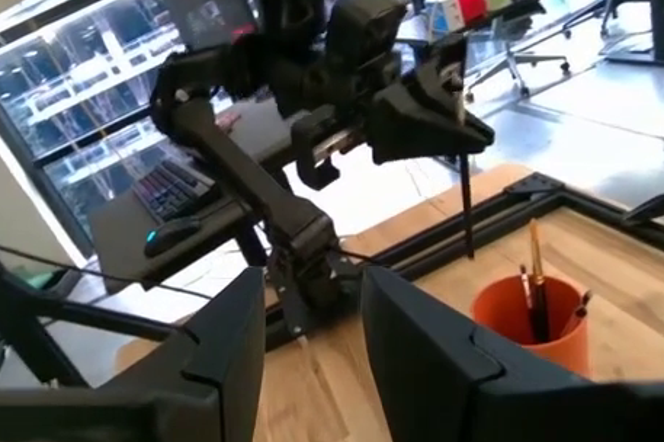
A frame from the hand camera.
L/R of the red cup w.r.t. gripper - right
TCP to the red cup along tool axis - 267 mm
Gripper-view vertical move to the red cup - down
